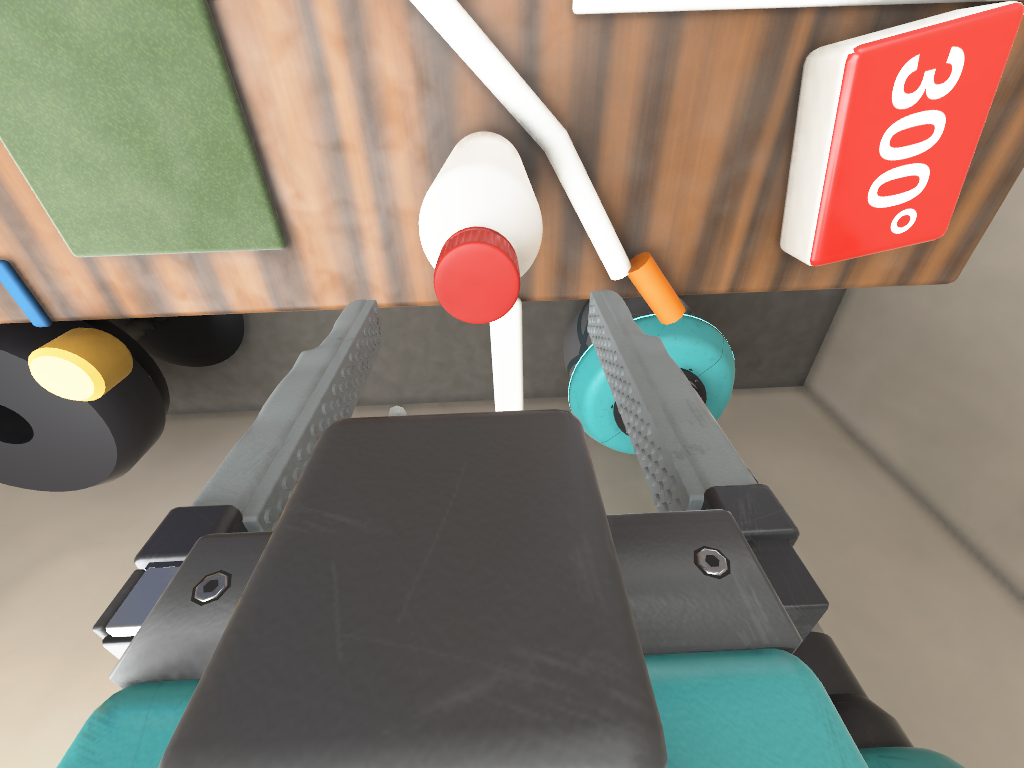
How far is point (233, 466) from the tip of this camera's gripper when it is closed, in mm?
101

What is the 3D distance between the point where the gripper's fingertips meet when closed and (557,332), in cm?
109.5

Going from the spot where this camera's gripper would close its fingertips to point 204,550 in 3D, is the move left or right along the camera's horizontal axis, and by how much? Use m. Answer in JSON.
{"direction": "left", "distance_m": 0.034}

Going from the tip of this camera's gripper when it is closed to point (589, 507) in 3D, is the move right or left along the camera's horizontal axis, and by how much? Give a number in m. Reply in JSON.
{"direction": "right", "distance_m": 0.018}

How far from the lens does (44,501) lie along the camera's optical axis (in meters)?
1.082

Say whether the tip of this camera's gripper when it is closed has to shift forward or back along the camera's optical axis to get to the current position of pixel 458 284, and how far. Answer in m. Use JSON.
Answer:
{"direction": "back", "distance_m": 0.021}

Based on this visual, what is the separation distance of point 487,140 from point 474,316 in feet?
0.528

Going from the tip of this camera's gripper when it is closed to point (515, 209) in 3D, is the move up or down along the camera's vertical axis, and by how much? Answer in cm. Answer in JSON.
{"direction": "up", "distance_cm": 4.5}

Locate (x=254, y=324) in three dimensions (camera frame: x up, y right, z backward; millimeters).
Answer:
(167, -723, -1193)

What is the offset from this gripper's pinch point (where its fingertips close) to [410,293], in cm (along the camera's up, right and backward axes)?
(5.3, -8.0, -21.2)

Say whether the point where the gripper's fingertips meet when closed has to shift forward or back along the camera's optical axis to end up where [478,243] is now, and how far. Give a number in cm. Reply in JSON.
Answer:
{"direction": "back", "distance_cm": 2.9}

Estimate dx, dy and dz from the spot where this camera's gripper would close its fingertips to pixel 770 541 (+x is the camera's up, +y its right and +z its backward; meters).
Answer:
(-0.054, 0.054, 0.094)

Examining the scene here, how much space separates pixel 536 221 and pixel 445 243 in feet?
0.176

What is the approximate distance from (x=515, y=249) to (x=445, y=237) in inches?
1.11

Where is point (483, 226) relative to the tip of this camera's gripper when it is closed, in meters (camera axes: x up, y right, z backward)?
(0.033, 0.000, 0.005)

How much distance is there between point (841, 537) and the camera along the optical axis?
935mm

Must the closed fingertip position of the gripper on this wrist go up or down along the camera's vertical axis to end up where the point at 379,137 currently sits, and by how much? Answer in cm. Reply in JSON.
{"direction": "up", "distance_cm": 15.2}

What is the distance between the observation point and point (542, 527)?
0.123ft

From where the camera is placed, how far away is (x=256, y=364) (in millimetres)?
1268

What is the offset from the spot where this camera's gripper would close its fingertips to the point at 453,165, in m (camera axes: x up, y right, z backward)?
(0.071, -0.016, -0.025)
